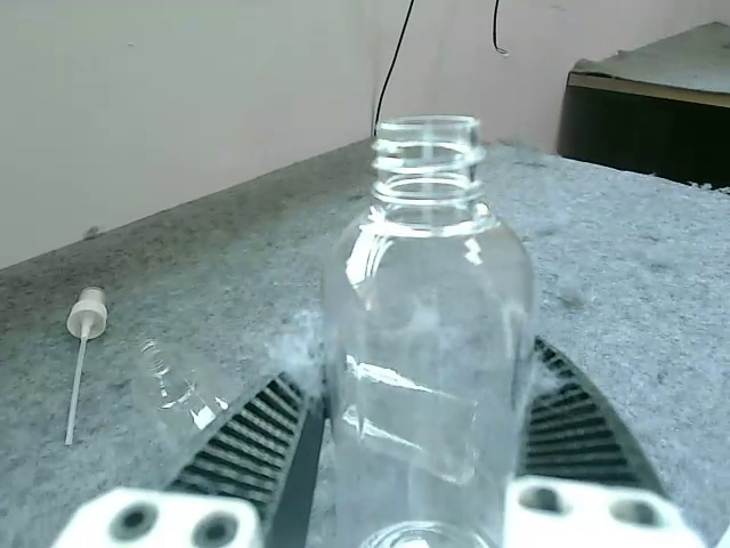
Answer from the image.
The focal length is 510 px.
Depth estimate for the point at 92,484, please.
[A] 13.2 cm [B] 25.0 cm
[B]
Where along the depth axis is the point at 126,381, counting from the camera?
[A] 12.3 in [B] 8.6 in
[A]
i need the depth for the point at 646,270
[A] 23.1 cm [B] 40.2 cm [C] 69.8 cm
[B]
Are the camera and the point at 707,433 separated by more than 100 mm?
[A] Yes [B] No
[A]
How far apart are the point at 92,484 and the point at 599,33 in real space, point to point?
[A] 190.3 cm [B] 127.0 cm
[B]
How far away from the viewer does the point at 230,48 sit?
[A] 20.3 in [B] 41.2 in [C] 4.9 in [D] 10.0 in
[A]
